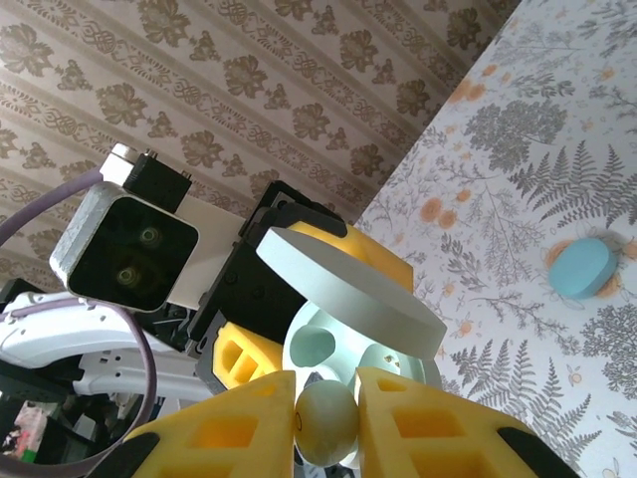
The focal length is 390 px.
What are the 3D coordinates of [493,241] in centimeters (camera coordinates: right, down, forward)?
(20.8, 0.3, 46.9)

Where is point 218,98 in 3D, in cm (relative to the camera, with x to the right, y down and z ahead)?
(-16.8, -23.0, 63.3)

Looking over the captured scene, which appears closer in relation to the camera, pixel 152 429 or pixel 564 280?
pixel 152 429

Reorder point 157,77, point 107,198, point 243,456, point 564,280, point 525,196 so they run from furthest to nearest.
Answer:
point 157,77 > point 525,196 > point 564,280 > point 107,198 > point 243,456

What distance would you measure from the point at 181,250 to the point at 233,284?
0.083 feet

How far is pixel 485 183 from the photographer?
516 millimetres

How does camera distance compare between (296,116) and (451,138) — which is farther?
(296,116)

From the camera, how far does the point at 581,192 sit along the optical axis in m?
0.41

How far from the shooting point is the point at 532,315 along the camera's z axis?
1.294 feet

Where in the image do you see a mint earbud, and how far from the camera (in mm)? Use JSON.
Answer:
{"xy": [326, 423], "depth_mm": 82}

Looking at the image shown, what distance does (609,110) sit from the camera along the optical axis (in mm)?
418

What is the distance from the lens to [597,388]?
326mm

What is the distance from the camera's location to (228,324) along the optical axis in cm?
14.9

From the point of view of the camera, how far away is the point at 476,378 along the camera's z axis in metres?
0.41

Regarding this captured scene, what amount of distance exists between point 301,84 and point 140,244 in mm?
572

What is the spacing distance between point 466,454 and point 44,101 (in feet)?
2.34

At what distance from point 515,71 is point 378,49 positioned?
225mm

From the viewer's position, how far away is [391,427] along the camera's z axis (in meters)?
0.06
